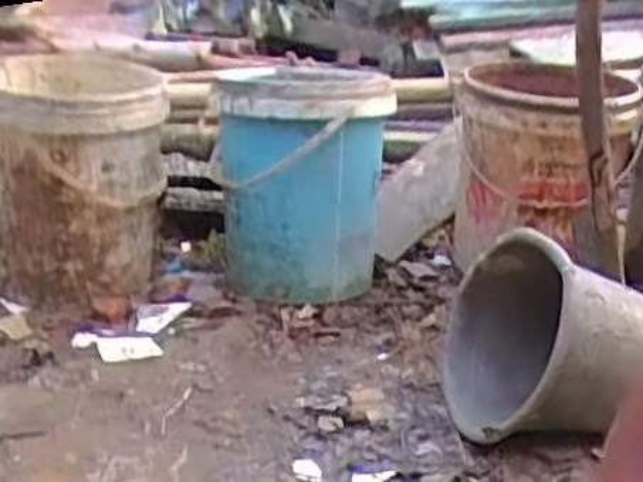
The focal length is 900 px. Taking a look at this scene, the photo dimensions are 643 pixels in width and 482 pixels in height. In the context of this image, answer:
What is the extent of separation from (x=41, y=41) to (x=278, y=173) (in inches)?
64.49

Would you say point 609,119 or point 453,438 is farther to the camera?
point 609,119

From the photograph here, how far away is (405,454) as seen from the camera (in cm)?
112.8

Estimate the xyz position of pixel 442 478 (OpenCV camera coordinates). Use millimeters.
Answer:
(147, 289, 1085)

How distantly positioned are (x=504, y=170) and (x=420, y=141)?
63.1 cm

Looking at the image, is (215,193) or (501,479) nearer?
(501,479)

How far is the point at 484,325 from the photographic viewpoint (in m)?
1.27

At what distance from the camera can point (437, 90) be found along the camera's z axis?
2.42 metres

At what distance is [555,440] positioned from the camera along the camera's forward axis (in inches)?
44.83

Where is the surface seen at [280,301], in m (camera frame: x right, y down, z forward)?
(-0.069, 0.102, 1.510)

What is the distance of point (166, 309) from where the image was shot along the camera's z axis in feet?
4.78

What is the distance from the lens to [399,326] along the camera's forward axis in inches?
57.29

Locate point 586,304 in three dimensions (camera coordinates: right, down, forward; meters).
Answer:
(0.320, 0.076, 1.073)

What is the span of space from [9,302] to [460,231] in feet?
2.59

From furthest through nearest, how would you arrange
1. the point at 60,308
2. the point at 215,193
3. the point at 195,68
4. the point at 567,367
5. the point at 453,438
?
1. the point at 195,68
2. the point at 215,193
3. the point at 60,308
4. the point at 453,438
5. the point at 567,367

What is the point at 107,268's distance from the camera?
1.44 meters

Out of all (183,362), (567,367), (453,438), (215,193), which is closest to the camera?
(567,367)

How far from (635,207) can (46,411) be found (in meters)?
1.13

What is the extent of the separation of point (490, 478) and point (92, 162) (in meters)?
0.75

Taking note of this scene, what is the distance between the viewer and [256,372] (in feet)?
4.26

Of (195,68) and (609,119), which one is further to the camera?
(195,68)

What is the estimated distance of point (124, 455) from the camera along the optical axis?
1.09m

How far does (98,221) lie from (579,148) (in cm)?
83.5
